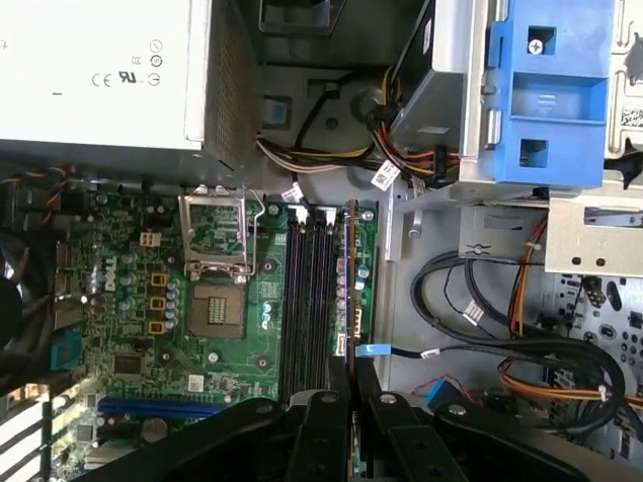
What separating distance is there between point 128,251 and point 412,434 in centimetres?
27.4

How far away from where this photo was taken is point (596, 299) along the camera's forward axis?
27.3 cm

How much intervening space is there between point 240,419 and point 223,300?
21.3 centimetres

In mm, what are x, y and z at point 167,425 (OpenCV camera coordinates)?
(-119, 143, 306)

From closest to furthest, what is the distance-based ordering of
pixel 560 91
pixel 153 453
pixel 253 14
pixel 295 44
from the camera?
pixel 153 453, pixel 560 91, pixel 253 14, pixel 295 44

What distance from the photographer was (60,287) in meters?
0.30

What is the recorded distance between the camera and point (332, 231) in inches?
11.86

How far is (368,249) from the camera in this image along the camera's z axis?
1.007 feet

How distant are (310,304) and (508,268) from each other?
0.16 m

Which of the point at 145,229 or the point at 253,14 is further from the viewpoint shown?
the point at 145,229

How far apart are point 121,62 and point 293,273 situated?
18.0 cm

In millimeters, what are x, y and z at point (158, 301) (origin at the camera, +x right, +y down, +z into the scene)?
(-123, 46, 301)

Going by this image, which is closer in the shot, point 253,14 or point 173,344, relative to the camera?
point 253,14

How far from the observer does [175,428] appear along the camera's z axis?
30.8 cm

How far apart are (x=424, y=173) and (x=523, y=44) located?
136mm

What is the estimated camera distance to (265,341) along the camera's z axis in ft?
1.01

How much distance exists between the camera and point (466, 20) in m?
0.16

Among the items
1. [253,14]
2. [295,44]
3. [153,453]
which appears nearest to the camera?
[153,453]

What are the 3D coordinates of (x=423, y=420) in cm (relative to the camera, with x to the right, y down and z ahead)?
(2.7, 4.8, 10.5)

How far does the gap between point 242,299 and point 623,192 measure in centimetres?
24.1

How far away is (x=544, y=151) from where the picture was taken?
15.4 centimetres

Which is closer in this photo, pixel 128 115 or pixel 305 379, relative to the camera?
pixel 128 115

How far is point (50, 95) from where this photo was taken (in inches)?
6.42
